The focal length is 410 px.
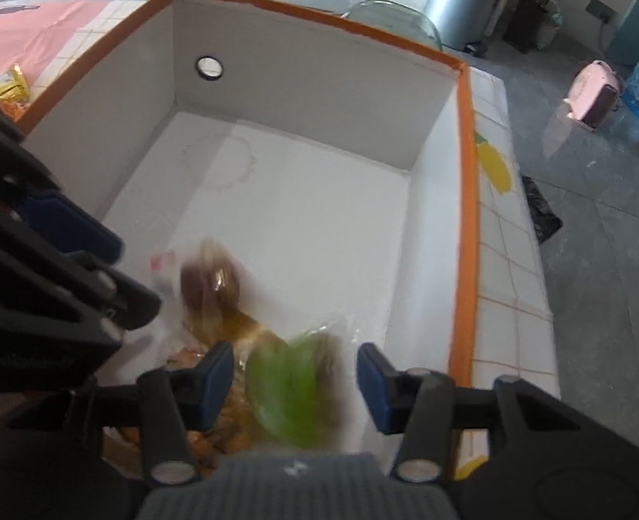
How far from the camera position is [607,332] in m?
0.876

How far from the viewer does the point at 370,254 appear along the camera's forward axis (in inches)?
11.66

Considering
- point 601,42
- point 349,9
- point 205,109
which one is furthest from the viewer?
point 601,42

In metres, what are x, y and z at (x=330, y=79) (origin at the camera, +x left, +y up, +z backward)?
(-0.009, 0.130, -0.282)

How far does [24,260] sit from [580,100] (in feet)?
5.708

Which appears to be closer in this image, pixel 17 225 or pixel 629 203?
pixel 17 225

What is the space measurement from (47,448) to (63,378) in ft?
0.097

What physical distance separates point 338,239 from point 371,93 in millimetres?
109

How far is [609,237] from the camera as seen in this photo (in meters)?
1.055

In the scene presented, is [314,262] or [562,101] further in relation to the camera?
[562,101]

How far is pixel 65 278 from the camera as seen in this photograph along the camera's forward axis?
9.5 centimetres

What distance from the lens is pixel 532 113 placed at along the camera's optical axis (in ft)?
4.241

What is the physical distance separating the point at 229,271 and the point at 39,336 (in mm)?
184

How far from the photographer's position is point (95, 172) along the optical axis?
0.817ft

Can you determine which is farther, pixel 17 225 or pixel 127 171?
pixel 127 171

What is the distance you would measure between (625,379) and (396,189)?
36.78 inches

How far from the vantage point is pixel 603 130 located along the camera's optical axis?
4.553ft

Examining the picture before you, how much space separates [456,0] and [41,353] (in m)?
1.613

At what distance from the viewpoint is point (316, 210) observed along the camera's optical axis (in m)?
0.306

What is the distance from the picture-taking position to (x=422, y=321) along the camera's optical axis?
19.8cm

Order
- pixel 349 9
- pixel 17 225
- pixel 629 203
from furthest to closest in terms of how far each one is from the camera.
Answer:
pixel 349 9, pixel 629 203, pixel 17 225

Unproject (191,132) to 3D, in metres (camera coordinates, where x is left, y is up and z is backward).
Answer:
(0.104, 0.104, -0.321)

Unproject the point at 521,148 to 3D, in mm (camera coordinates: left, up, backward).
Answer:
(-634, 342, -1164)
